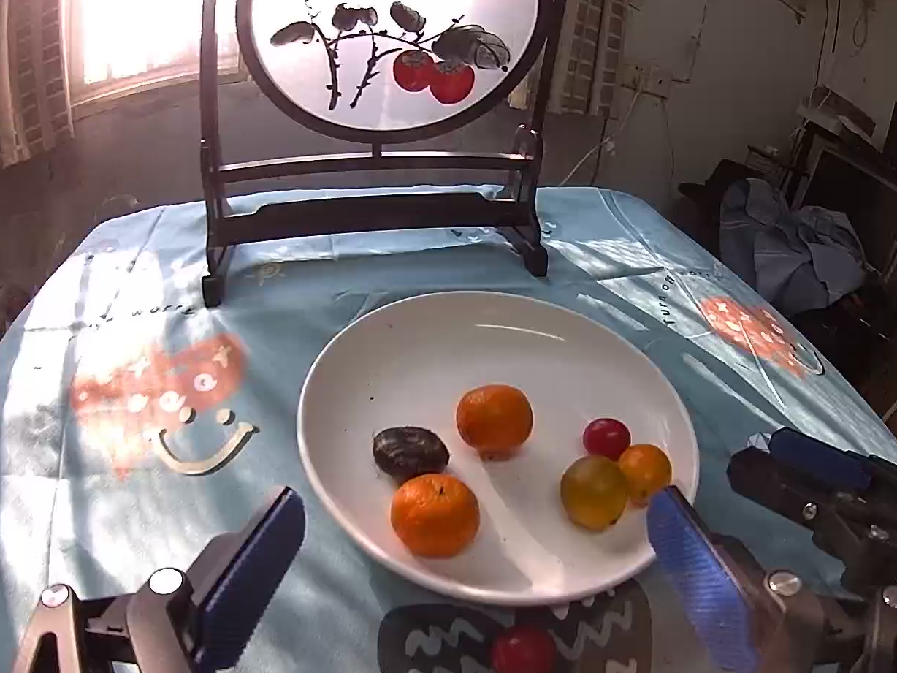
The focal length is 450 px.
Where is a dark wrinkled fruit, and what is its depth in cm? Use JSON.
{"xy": [402, 452], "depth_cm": 24.0}
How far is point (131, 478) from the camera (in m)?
0.219
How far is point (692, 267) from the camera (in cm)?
52.6
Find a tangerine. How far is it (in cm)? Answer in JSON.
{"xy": [435, 508], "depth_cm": 20.9}
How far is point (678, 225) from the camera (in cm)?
129.7
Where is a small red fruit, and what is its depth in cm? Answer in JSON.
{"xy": [451, 82], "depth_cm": 37.8}
